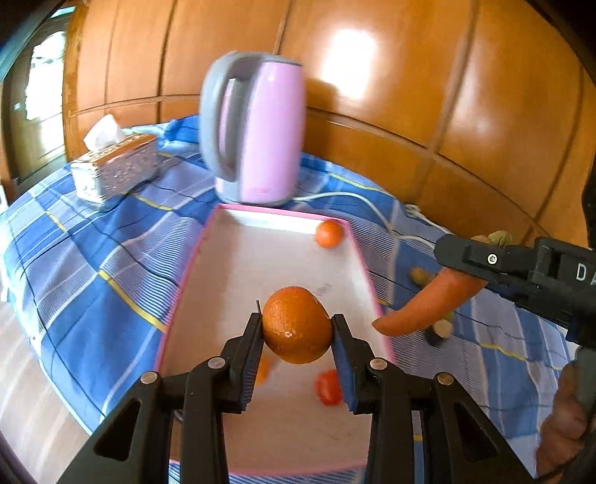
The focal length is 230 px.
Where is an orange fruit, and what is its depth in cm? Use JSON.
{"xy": [297, 323], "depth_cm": 10.0}
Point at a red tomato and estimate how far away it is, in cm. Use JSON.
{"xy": [327, 384], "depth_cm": 15.5}
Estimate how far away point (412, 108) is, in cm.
35.2
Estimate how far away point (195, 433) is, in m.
0.04
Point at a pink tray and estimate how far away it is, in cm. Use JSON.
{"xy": [251, 252], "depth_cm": 27.8}
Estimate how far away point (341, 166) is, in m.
0.47
